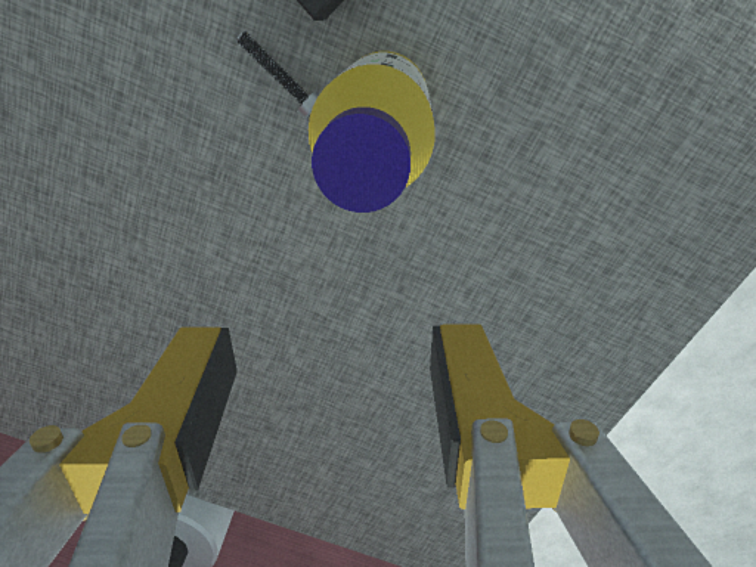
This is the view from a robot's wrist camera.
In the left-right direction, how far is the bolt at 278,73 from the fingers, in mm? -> left 39 mm
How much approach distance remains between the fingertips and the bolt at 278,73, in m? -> 0.192 m
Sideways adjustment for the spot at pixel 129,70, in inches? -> left 4.9 in
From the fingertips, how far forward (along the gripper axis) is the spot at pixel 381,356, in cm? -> 18.4 cm
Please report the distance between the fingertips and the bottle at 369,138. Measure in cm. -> 6.6 cm
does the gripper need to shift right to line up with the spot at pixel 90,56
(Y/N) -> N
